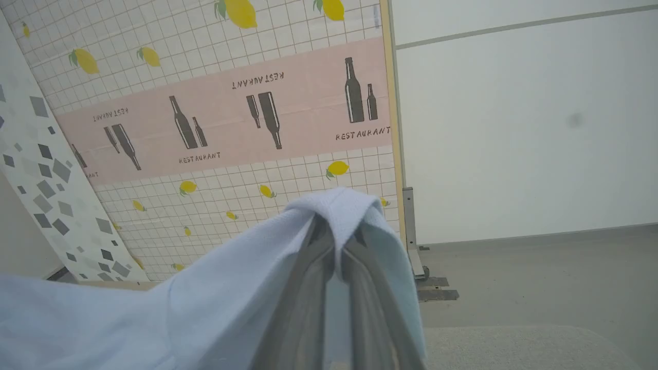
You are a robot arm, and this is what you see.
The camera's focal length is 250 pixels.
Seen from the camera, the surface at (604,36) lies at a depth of sixty-nine centimetres.
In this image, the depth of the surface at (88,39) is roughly seventy-three centimetres.
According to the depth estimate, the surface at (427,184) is ninety-six centimetres from the camera.
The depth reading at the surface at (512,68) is seventy-six centimetres.
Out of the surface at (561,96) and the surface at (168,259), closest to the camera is the surface at (561,96).
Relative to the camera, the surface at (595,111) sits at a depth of seventy-seven centimetres.
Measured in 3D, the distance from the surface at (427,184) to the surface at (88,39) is one hundred twenty-two centimetres.
